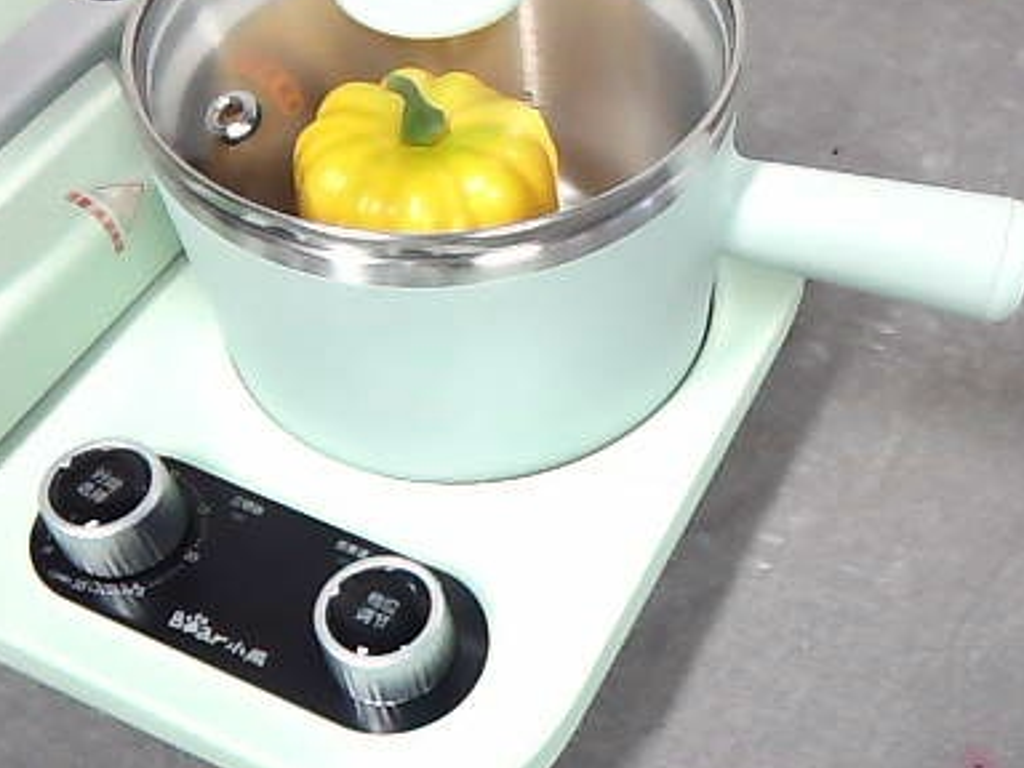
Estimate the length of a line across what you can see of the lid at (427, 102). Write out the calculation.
Actual span: about 14.8 cm
Edge pixels: (134, 102), (732, 102)
Span in the image = 732 - 134 = 598 px
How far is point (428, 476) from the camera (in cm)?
34.4
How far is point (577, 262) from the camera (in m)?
0.29
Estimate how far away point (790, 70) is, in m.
0.54
